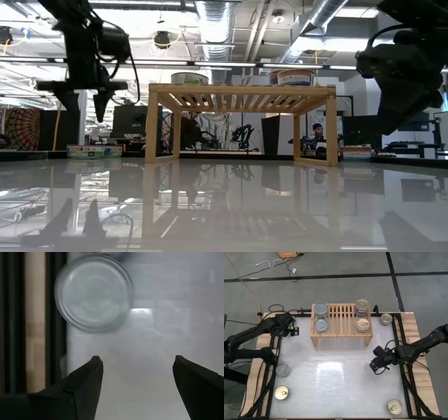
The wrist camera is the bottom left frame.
**Is the surface at (178, 383) or is the surface at (50, 261) the farther one from the camera? Tell me briefly.**
That's the surface at (50, 261).

**What is the distance between the camera and the silver can at (95, 291)? Use metres. Tell me briefly.**
0.195 m from the camera.

**Find the real distance, not the image one, between the surface at (25, 359) and the surface at (36, 328). Use metres. Tell me briefly.**
0.044 m or so.

**How far does the surface at (178, 383) sit from the silver can at (95, 291)? Use metres. Tell me briefly.**
Best guess: 0.149 m.

**is the surface at (25, 359) closer than 0.4 m to the camera
(Y/N)**
Y

